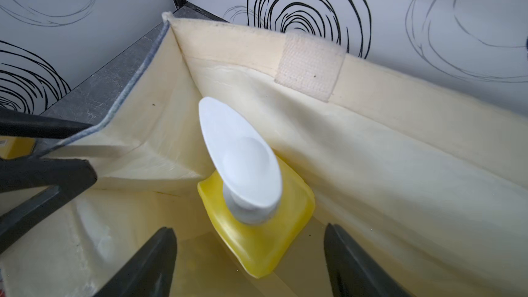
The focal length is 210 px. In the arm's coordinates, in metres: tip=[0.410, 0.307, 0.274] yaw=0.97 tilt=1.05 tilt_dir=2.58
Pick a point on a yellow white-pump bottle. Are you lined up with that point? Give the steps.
Yellow white-pump bottle: pixel (258, 231)
Going straight down, the gripper lands at: (255, 243)
Gap right in the picture: about 0.002 m
Gap up in the picture: about 0.006 m
Picture right, in the arm's axes = (cos(yaw), sin(yaw)) = (cos(0.97), sin(0.97)) = (0.565, 0.825)
Picture up, in the arm's axes = (-sin(yaw), cos(yaw)) = (-0.825, 0.565)
Move = gap right * picture right + gap up * picture up = 0.002 * (0.565, 0.825) + 0.006 * (-0.825, 0.565) = (-0.004, 0.005) m
Target = tip + move = (0.410, 0.307) + (-0.004, 0.005) = (0.406, 0.312) m
Distance to move = sqrt((-0.004)^2 + 0.005^2) = 0.006 m
Lined up (within 0.02 m)? 0.006 < 0.02, so yes
